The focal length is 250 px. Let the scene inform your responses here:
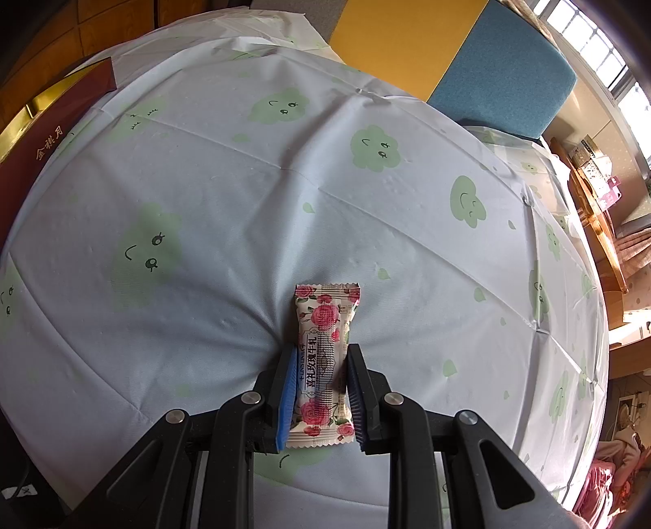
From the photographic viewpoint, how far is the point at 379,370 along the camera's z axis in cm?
12.7

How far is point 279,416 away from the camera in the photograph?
0.072 m

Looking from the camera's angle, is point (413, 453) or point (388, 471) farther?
point (388, 471)

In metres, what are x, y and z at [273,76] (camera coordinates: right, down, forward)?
(-0.049, -0.220, 0.193)

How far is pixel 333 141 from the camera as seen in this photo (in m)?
0.176

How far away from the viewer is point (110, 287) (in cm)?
10.4

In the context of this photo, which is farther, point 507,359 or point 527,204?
point 527,204

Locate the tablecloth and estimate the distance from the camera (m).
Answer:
(243, 203), 0.141 m

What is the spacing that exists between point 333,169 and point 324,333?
0.117m

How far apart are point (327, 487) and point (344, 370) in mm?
67

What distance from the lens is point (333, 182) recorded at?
162mm

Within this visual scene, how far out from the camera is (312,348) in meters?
0.112

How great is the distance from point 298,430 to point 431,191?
0.646 ft

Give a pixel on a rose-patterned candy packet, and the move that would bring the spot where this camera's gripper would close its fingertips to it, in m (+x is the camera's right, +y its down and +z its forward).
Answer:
(323, 354), offset (0.000, -0.005, -0.019)

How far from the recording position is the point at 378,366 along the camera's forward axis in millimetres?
128

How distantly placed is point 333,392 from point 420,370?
61 millimetres

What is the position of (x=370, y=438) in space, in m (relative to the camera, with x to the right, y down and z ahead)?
(0.015, 0.046, 0.064)

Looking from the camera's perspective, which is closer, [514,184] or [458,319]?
[458,319]

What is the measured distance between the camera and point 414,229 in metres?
0.166
